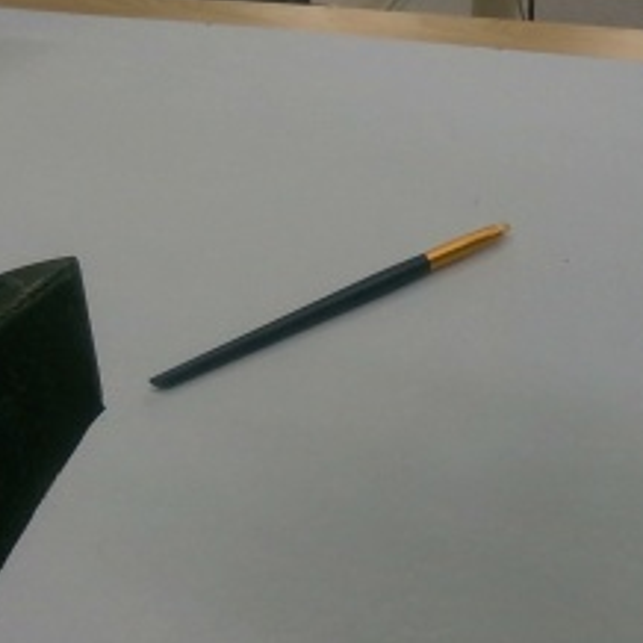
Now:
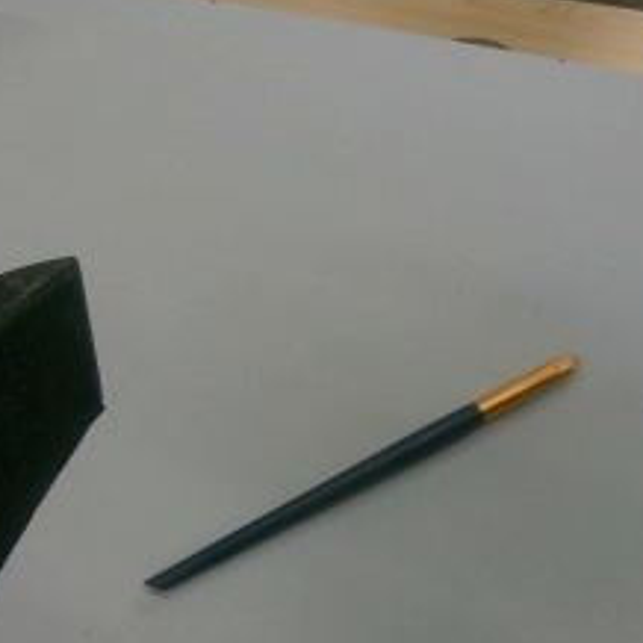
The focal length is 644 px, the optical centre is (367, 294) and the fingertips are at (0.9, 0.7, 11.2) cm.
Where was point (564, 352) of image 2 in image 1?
[498, 222]
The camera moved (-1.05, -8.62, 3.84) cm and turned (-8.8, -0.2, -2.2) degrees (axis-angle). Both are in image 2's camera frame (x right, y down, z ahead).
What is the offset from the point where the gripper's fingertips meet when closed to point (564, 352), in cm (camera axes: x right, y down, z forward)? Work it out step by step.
In image 1: (498, 222)
Lens distortion: small
Corrected for the turn = (498, 222) rotated by (8.8, 0.2, 2.2) degrees = (509, 125)
Parallax in y = 125 - 352 = -227 px
Pixels from centre = 125 - 294 = -169 px
Depth = (focal length * move down - pixels from centre * move ahead) / parallax = (644 * (-8.62) - (-169) * 3.84) / (-227) = (-5551.28 - (-648.96)) / (-227) = -4902.32 / (-227) = 21.6 cm
Right of the camera = (x - centre x) * depth / focal length = (564 - 367) * 21.6 / 644 = 6.6 cm
Down from the camera = (y - centre y) * depth / focal length = (352 - 294) * 21.6 / 644 = 1.9 cm
From the fingertips = (right, down, depth) - fingertips = (6.6, 1.9, 21.6) - (0.9, 0.7, 11.2) = (5.7, 1.2, 10.4) cm
If I closed now, would that point be between the fingertips? no
